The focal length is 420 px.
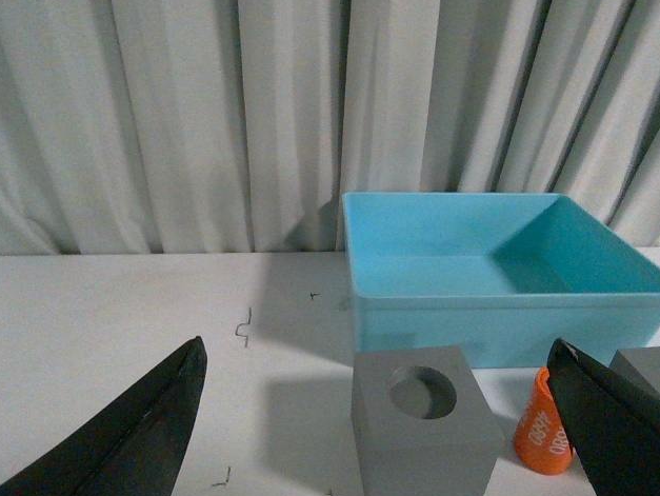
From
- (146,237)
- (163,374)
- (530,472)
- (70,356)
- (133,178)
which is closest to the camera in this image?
(163,374)

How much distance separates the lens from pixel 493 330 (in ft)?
1.309

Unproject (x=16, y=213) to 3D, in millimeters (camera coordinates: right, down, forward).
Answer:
(-431, -48, 573)

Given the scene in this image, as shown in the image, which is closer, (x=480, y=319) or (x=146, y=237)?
(x=480, y=319)

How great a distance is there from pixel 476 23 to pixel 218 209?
39.9 cm

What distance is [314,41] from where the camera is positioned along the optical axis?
1.567 ft

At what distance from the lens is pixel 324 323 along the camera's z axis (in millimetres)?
499

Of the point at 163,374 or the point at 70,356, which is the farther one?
the point at 70,356

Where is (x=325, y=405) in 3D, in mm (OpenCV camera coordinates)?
(-4, 150, 397)

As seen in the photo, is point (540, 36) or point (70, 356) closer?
point (70, 356)

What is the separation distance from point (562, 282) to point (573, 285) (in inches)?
0.87

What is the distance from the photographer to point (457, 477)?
29.4cm

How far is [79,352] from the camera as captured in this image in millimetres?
456

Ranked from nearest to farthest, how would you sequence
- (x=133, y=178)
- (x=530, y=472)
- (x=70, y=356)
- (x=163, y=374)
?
(x=163, y=374) < (x=530, y=472) < (x=70, y=356) < (x=133, y=178)

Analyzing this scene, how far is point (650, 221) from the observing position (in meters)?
0.623

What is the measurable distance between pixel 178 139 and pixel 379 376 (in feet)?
1.268

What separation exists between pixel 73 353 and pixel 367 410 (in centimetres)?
34.7

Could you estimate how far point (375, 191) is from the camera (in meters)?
0.574

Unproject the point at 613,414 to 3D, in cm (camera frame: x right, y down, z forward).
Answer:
(5.4, 3.2, 7.9)

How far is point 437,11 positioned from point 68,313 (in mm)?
557

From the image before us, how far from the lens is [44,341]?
1.537 ft

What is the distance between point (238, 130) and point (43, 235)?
33.7 cm

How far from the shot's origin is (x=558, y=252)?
0.572 metres
